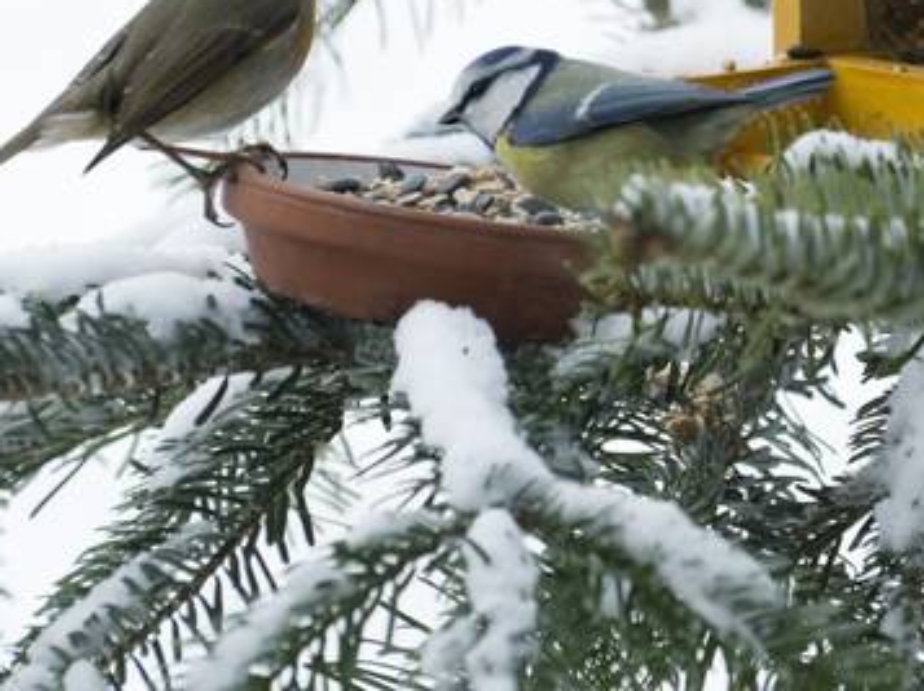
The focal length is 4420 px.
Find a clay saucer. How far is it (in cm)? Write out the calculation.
Position in the image: (402, 252)
Edges: (226, 205), (583, 296)
Size in the image = √((583 - 226)² + (296 - 205)²) = 368 px
Real size ≈ 8.5 cm
Distance = focal length · real size / size in the image = 4420 · 8.5 / 368 = 102.1 cm
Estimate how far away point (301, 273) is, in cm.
102.9
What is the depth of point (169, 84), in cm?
117.9
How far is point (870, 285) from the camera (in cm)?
91.7
